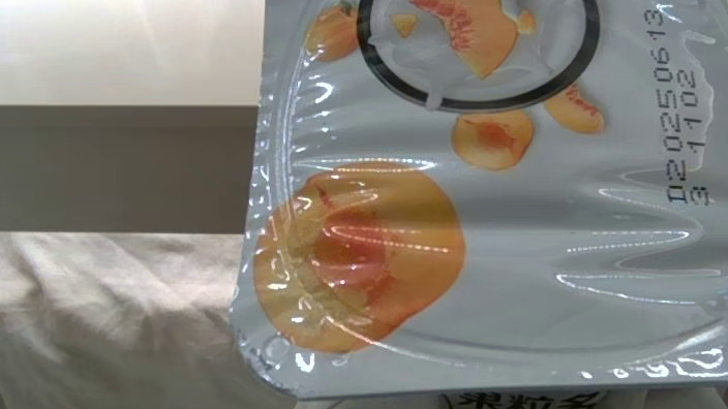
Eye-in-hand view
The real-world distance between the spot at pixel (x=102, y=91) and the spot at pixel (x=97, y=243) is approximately 0.391 m.
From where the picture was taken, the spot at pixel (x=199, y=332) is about 0.722 m away.
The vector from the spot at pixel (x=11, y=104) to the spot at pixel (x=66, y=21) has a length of 0.121 m.
